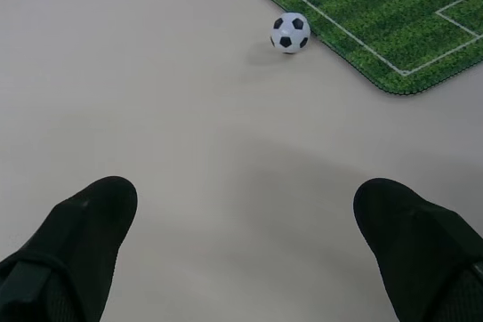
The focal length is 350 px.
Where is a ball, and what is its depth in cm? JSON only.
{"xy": [291, 33], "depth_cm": 21.8}
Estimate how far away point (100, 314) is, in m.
0.077
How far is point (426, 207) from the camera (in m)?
0.077
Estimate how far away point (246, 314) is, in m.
0.126
